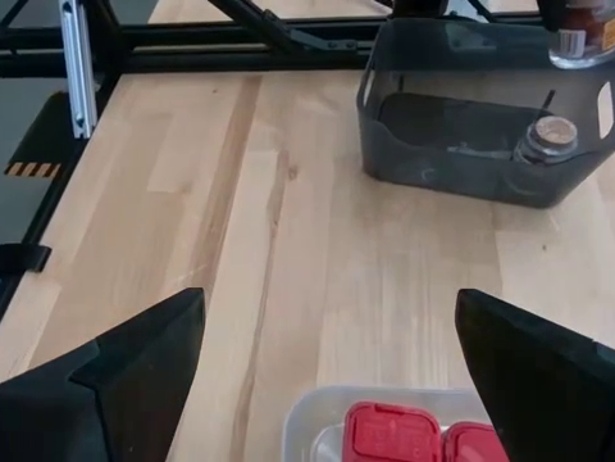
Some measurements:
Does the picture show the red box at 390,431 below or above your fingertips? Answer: In the picture, the red box at 390,431 is below the fingertips.
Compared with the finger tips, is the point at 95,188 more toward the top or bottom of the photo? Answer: The point at 95,188 is nearer the top of the photo than the finger tips.
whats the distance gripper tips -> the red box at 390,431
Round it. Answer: My estimate: 13cm.
